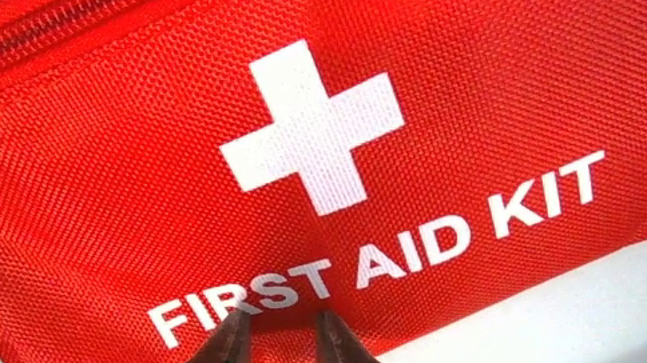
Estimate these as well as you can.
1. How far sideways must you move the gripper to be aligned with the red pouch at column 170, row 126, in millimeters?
22 millimeters to the left
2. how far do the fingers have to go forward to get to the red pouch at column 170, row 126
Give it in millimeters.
around 14 millimeters
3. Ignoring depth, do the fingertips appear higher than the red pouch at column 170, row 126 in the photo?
no
